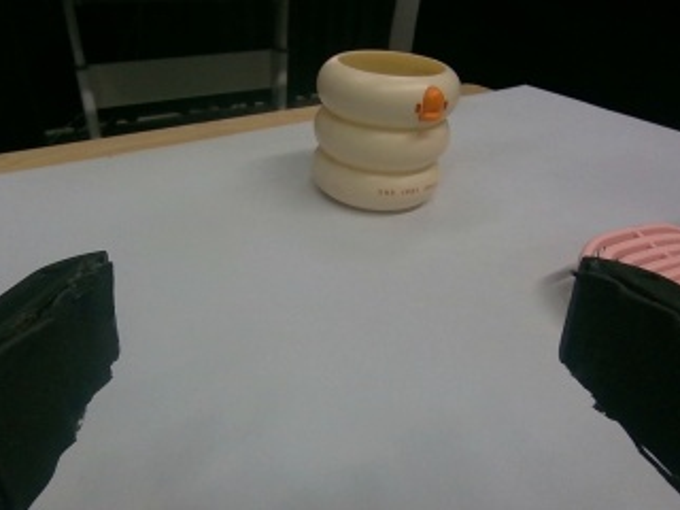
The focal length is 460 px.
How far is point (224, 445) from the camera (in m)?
0.189
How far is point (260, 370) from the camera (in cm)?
22.1
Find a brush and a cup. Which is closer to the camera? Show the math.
Brush: at (664, 256), depth ≈ 26.4 cm
Cup: at (387, 128), depth ≈ 31.2 cm
Comparison: 26.4 < 31.2
Closer to the camera: brush
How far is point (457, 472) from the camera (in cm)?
18.4
